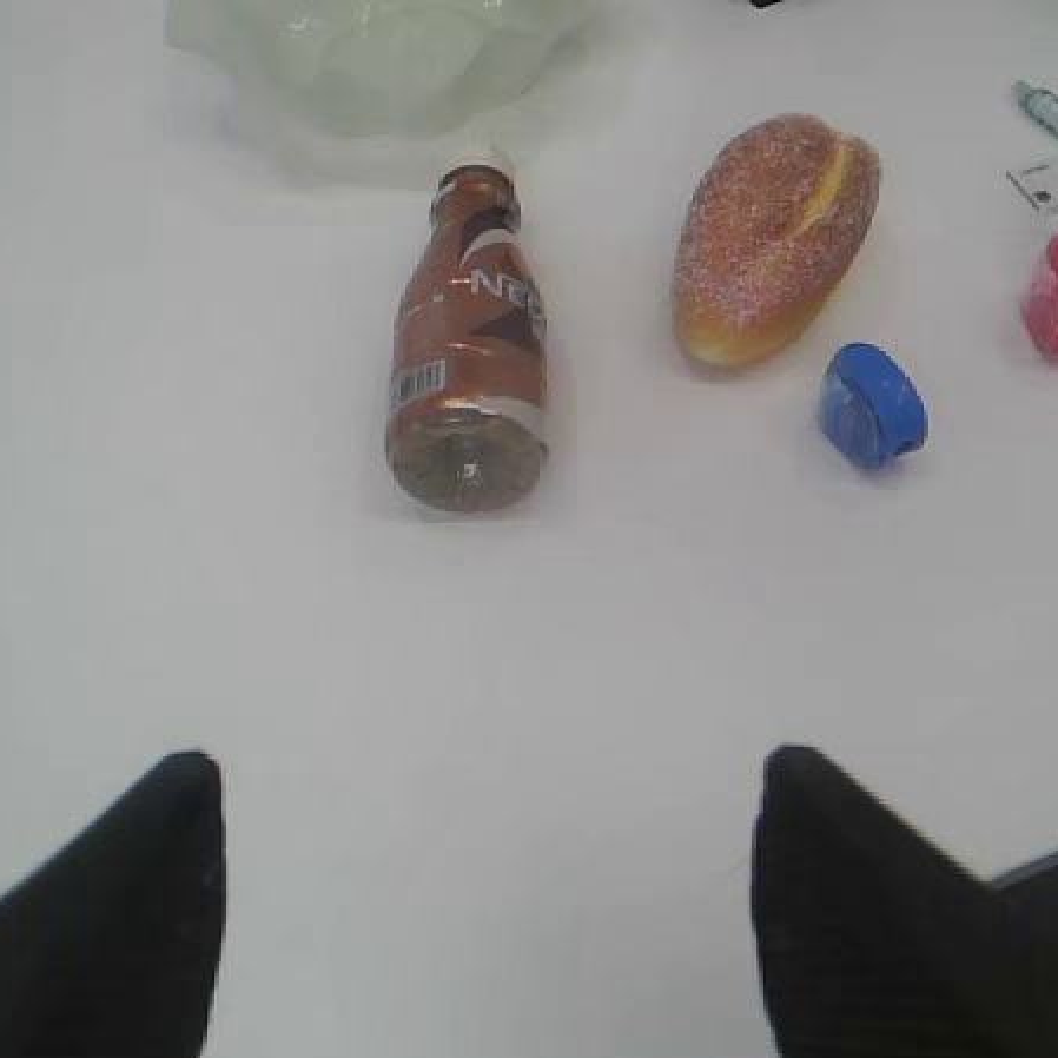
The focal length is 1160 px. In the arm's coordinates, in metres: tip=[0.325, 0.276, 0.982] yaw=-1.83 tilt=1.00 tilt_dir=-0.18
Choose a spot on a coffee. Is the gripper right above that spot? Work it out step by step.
Coffee: pixel (470, 378)
Spot straight below the gripper: below the image
Offset right in the image ≈ -0.021 m
Offset up in the image ≈ 0.225 m
Image right, in the arm's axes = (cos(yaw), sin(yaw)) = (cos(-1.83), sin(-1.83)) = (-0.256, -0.967)
Image up, in the arm's axes = (-sin(yaw), cos(yaw)) = (0.967, -0.256)
Move = offset right × image right + offset up × image up = -0.021 × (-0.256, -0.967) + 0.225 × (0.967, -0.256) = (0.223, -0.037) m
Goal = tip + move = (0.325, 0.276) + (0.223, -0.037) = (0.548, 0.239) m
Length of the move = √(0.223² + (-0.037)²) = 0.226 m
Lined up (within 0.02 m)? 0.226 ≥ 0.02, so no
